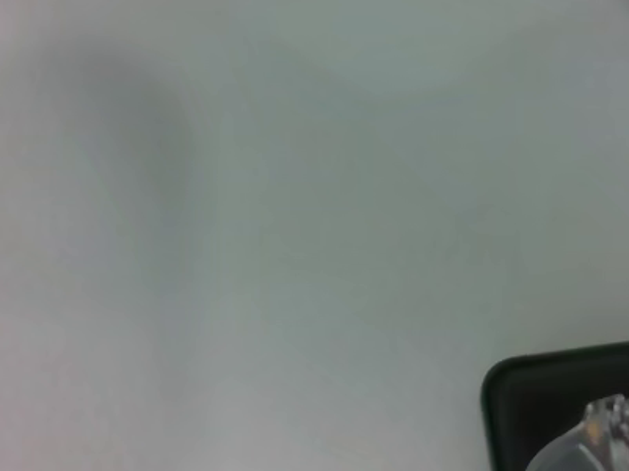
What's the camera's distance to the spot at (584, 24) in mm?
291

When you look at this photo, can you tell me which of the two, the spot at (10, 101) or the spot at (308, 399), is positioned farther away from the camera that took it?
spot at (10, 101)

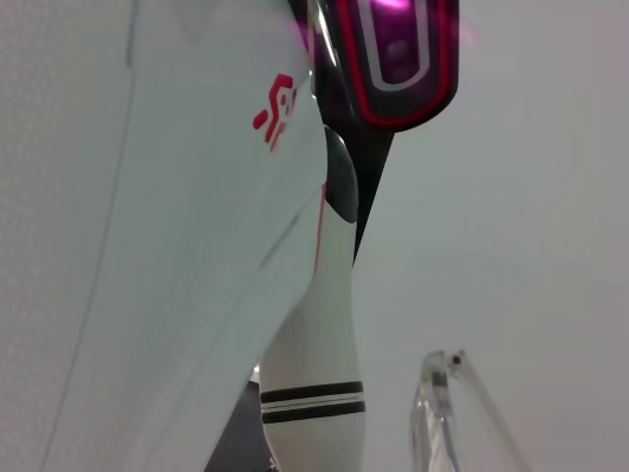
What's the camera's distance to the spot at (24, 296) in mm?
176

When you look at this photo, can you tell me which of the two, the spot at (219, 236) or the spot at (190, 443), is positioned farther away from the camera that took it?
spot at (190, 443)

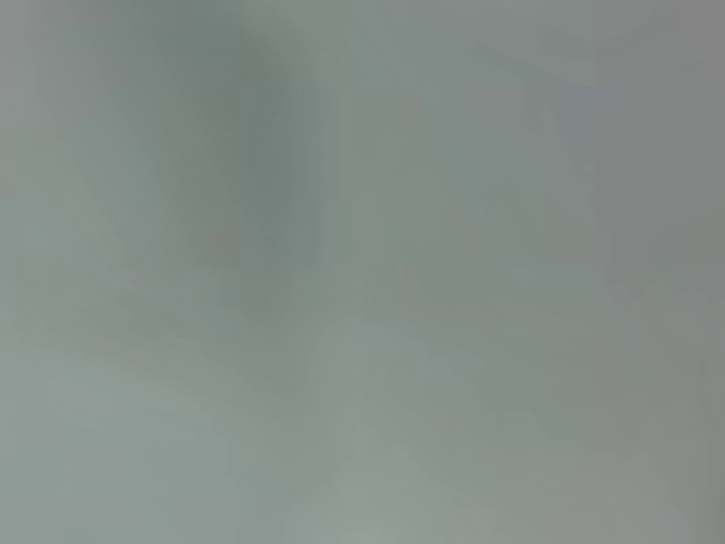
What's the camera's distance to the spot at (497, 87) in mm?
334

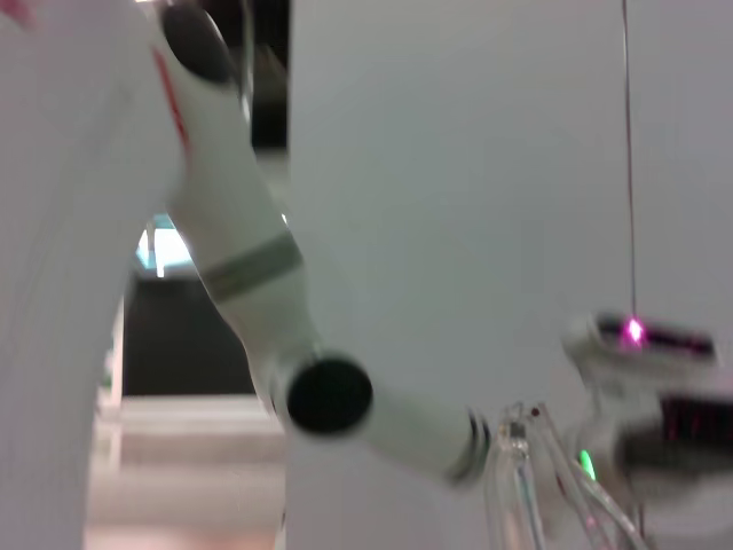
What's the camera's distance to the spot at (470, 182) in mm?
806

